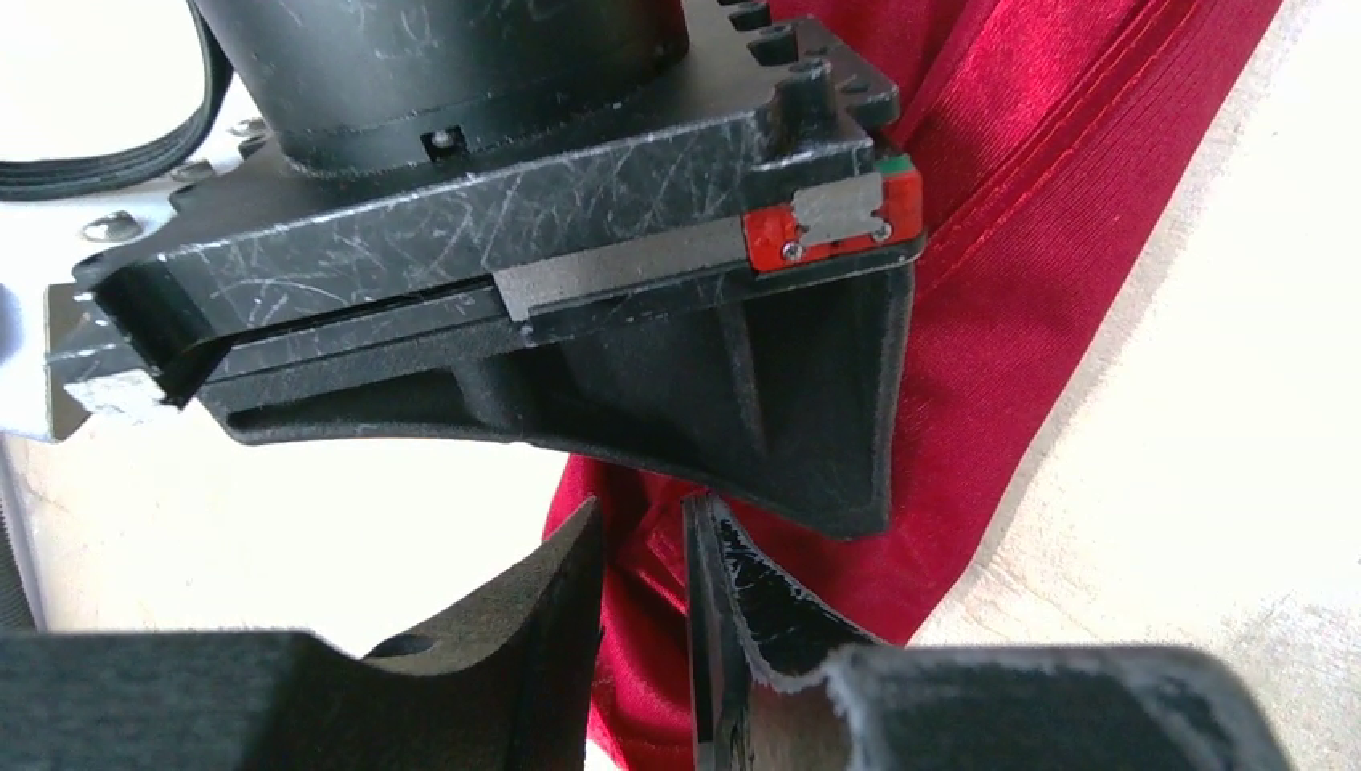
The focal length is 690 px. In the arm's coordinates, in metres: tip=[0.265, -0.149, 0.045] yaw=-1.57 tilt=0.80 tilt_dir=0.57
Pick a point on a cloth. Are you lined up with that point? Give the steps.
Cloth: pixel (1064, 92)
Spot straight below the gripper: (671, 498)
Offset right in the image ≈ 0.070 m
Offset up in the image ≈ 0.082 m
Image right, in the arm's axes = (cos(yaw), sin(yaw)) = (cos(-1.57), sin(-1.57)) = (0.001, -1.000)
Image up, in the arm's axes = (-sin(yaw), cos(yaw)) = (1.000, 0.001)
Move = offset right × image right + offset up × image up = 0.070 × (0.001, -1.000) + 0.082 × (1.000, 0.001) = (0.082, -0.070) m
Goal = tip + move = (0.265, -0.149) + (0.082, -0.070) = (0.347, -0.219) m
Length of the move = √(0.082² + (-0.070)²) = 0.108 m
Lined up (within 0.02 m)? 0.108 ≥ 0.02, so no
